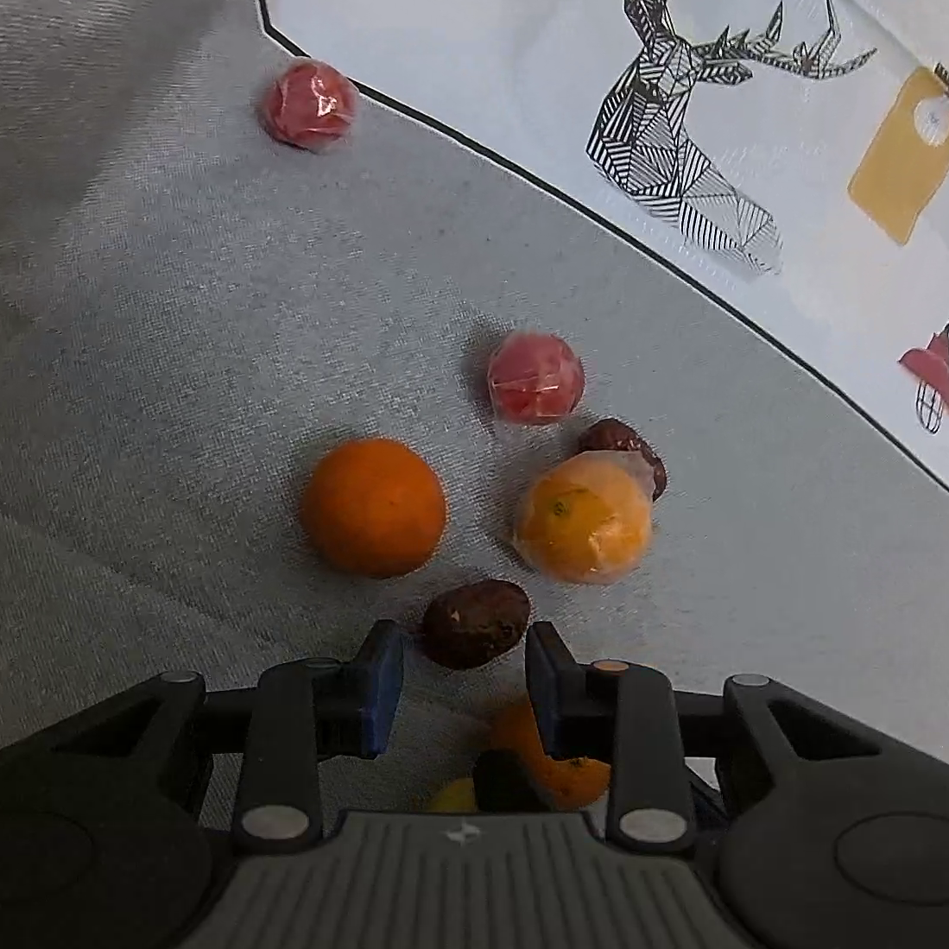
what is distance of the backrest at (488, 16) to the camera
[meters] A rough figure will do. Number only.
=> 0.26
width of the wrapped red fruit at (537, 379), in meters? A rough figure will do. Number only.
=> 0.03
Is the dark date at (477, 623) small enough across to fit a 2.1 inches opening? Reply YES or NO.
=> YES
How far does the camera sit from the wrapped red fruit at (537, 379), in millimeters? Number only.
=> 194
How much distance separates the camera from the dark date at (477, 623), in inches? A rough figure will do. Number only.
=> 7
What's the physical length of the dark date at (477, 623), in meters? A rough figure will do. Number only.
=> 0.03
